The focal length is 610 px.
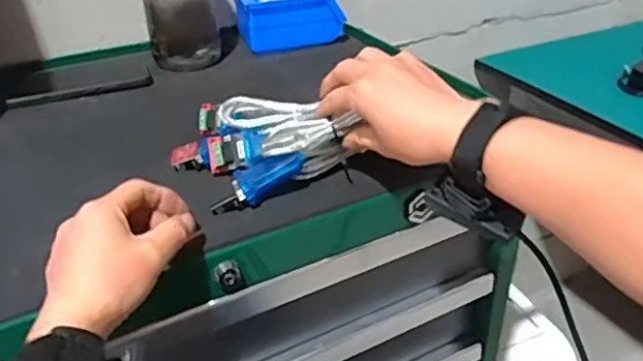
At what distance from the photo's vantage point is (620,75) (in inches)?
42.02

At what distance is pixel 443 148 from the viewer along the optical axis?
43.5 cm

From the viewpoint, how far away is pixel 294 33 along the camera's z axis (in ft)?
2.723

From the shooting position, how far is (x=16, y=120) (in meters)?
0.656

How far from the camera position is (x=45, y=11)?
789 mm

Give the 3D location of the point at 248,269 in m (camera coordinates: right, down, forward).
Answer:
(-0.058, 0.071, 0.490)

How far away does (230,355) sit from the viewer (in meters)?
0.548

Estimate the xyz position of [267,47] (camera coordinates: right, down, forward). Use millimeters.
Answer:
(-72, -179, 827)

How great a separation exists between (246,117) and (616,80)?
768mm

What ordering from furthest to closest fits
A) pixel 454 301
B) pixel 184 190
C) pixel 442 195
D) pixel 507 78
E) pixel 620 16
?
pixel 620 16 > pixel 507 78 > pixel 454 301 > pixel 184 190 > pixel 442 195

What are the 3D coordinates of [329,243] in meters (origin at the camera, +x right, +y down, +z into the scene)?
(0.007, 0.054, 0.525)

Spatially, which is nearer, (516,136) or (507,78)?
(516,136)

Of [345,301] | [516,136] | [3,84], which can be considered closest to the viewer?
[516,136]

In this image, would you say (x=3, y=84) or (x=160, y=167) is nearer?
(x=160, y=167)

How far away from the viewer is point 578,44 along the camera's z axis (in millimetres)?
1203

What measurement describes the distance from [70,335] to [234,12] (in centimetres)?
63.8

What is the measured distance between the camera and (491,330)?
722mm

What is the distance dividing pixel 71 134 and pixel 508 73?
774 mm

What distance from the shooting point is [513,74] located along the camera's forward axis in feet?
3.611

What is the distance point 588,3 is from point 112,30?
3.192 ft

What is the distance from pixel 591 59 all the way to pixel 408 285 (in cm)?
72.6

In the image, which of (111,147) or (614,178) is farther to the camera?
(111,147)

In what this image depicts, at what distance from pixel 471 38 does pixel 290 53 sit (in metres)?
0.520
